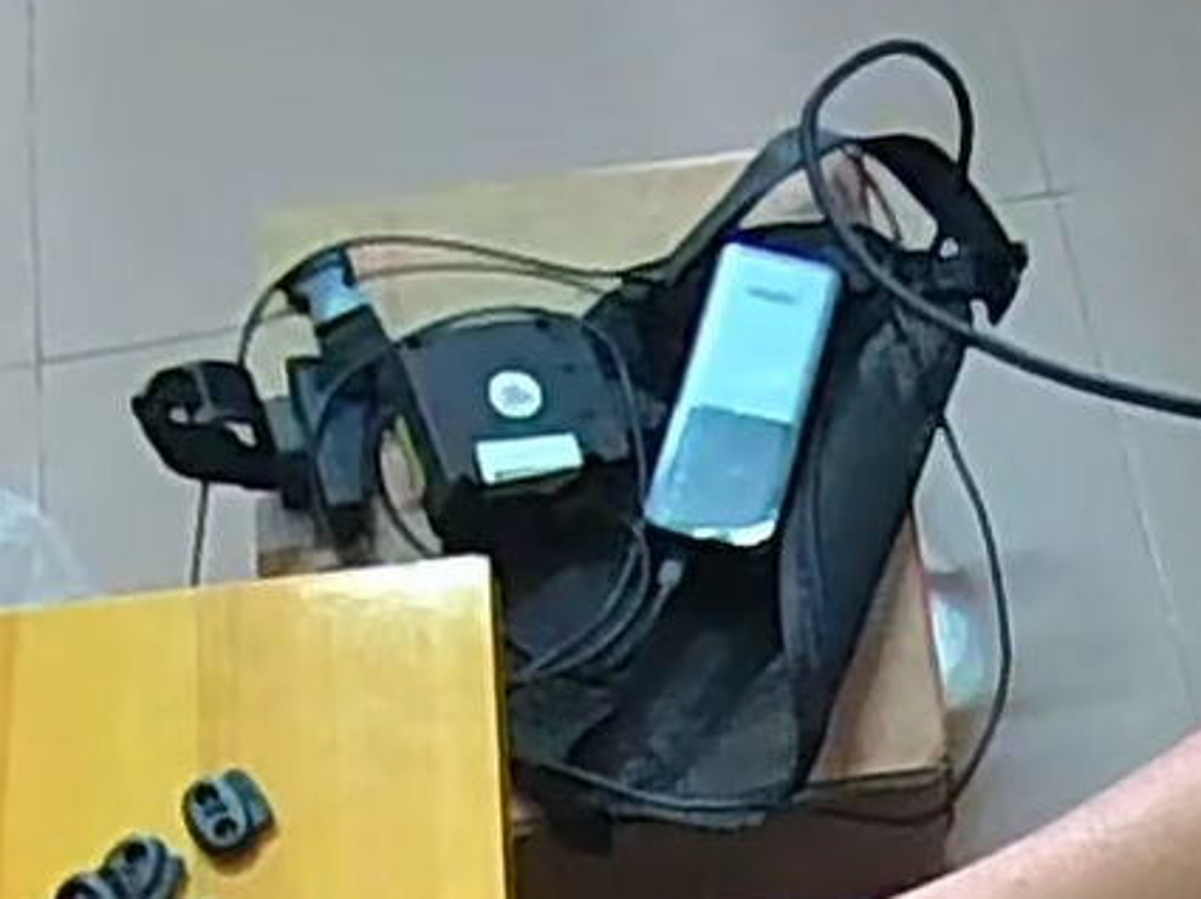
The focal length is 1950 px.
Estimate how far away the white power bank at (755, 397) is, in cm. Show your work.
Edges: (780, 249), (704, 545)
True span ≈ 12.5 cm
Span in the image = √((780 − 704)² + (545 − 249)²) = 306 px
Depth = focal length × true span ÷ span in the image = 1950 × 12.5 ÷ 306 = 79.7 cm
